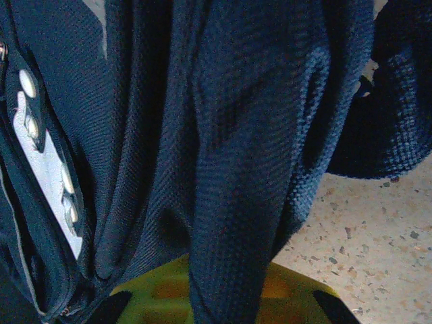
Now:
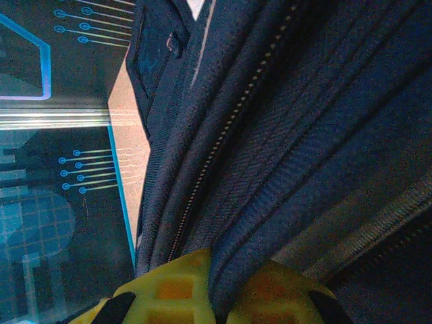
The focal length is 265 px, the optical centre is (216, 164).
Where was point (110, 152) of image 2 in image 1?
out of view
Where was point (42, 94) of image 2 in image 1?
out of view
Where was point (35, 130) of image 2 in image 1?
out of view
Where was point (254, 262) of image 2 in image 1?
on the gripper
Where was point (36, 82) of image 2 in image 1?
out of view
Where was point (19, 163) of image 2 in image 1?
out of view
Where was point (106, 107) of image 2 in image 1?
out of view
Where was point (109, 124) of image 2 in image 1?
out of view
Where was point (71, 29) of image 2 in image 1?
out of view
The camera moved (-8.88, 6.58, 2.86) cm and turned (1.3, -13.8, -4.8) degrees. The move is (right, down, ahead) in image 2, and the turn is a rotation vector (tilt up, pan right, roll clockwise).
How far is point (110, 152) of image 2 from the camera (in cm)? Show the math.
In image 1: out of view, so can't triangulate
Depth by eye ≈ 80.8 cm
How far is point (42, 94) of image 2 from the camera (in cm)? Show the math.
In image 1: out of view, so can't triangulate
Depth by eye ≈ 64.5 cm
